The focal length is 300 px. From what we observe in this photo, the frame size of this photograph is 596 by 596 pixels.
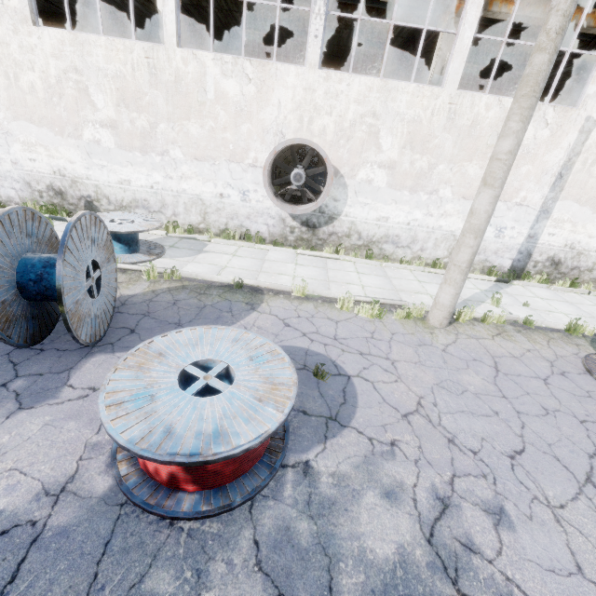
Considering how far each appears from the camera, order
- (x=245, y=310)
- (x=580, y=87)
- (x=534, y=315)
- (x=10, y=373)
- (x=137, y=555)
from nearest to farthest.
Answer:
(x=137, y=555) → (x=10, y=373) → (x=245, y=310) → (x=534, y=315) → (x=580, y=87)

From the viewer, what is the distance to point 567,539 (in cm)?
318

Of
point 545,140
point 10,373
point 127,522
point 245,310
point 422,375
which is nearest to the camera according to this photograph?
point 127,522

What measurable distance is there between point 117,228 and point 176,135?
4.02 metres

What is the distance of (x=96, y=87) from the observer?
29.7 feet

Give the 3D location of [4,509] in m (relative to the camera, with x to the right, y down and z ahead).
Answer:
(-2.73, 1.97, 2.77)

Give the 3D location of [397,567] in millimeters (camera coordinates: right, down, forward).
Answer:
(921, 2504, 2768)

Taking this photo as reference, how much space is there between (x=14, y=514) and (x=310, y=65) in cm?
1089

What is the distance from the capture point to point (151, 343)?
3.80 metres

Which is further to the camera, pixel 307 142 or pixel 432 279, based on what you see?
pixel 432 279

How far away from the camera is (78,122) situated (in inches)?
374

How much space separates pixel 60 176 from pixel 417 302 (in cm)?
1241

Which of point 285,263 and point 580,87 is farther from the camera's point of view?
point 580,87

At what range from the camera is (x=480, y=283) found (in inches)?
401

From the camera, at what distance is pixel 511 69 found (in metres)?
20.7

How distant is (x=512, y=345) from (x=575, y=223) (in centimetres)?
690

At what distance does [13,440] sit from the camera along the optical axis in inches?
132

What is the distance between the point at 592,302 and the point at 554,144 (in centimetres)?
531

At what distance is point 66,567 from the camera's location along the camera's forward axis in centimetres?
247

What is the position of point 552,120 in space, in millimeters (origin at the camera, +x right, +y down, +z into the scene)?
(7632, -5316, 8930)

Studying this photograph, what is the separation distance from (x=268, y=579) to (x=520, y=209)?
12111mm

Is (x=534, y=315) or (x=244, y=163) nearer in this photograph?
(x=534, y=315)

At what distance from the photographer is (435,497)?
3.40 metres
